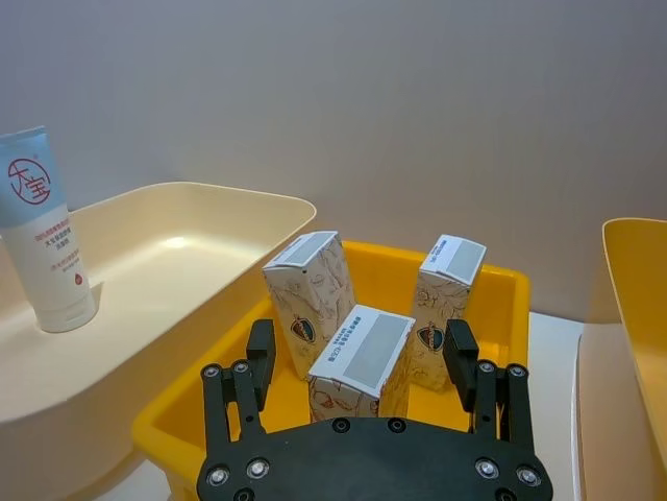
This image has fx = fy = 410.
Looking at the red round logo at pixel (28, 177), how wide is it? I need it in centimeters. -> 3.1
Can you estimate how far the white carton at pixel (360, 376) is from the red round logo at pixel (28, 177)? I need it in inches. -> 12.7
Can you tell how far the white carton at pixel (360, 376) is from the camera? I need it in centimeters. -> 18.1
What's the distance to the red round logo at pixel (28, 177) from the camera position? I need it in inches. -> 13.0
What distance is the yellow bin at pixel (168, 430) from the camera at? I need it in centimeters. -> 20.9
